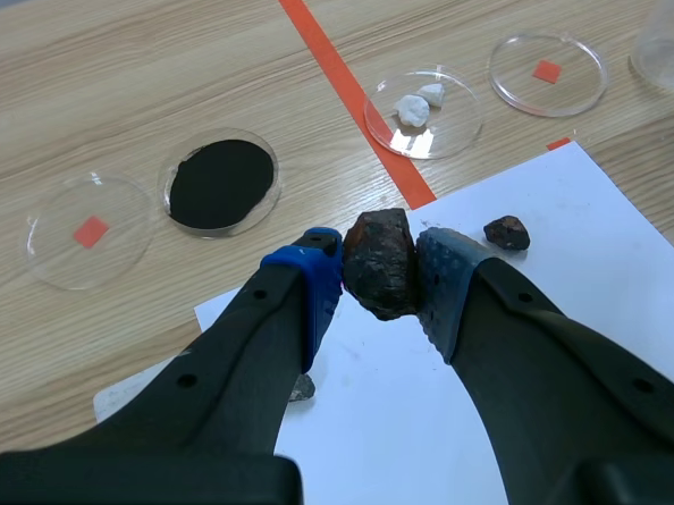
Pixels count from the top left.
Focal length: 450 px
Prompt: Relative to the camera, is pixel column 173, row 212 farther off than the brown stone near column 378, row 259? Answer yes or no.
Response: yes

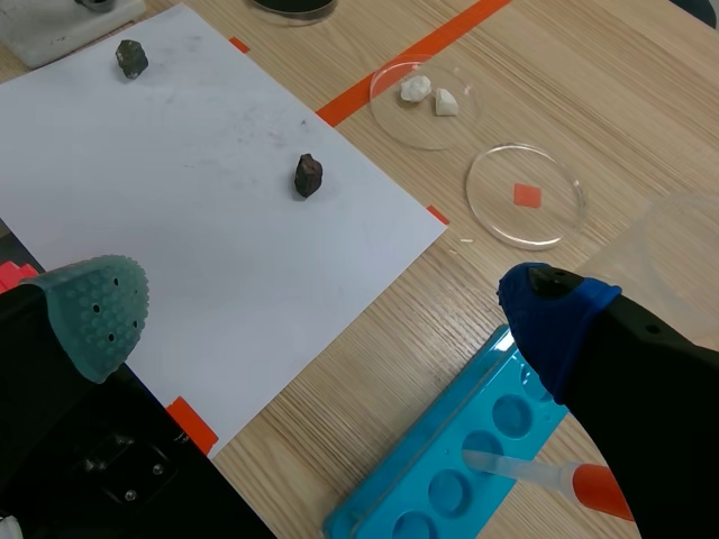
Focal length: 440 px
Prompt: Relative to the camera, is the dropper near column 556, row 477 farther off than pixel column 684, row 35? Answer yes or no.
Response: no

